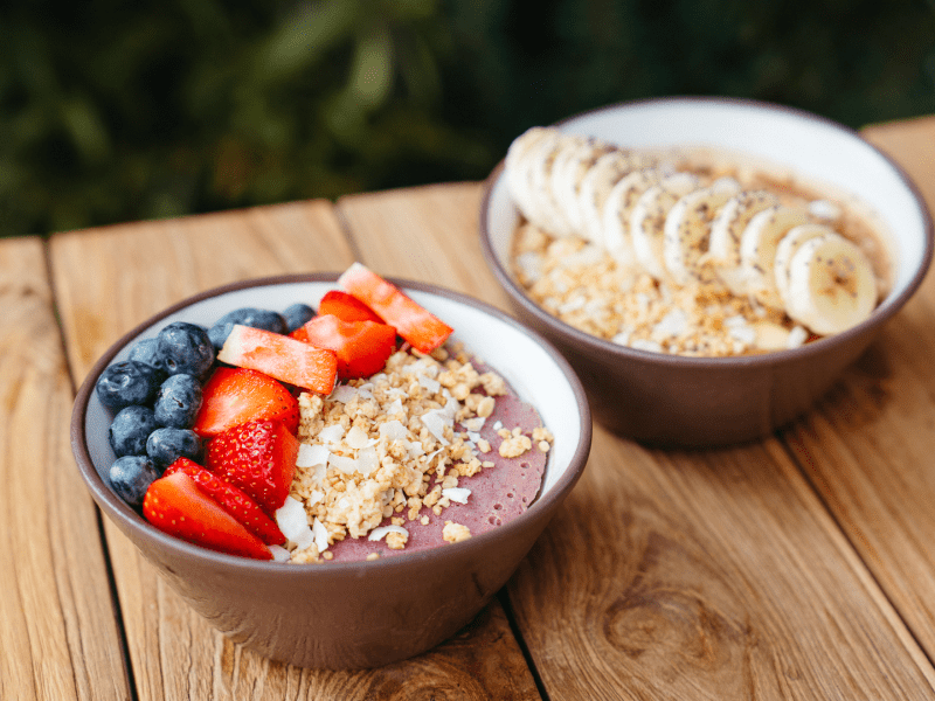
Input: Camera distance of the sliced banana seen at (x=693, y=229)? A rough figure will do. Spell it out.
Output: Seventeen inches.
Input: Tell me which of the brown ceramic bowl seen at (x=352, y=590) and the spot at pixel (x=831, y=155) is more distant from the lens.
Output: The spot at pixel (x=831, y=155).
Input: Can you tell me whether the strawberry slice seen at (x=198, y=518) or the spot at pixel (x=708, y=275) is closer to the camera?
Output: The strawberry slice seen at (x=198, y=518).
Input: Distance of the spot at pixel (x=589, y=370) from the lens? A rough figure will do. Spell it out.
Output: Seventeen inches.
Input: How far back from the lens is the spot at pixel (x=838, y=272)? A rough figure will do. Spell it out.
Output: Seventeen inches.
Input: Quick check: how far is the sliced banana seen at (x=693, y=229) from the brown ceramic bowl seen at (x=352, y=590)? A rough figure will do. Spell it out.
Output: Eight inches.
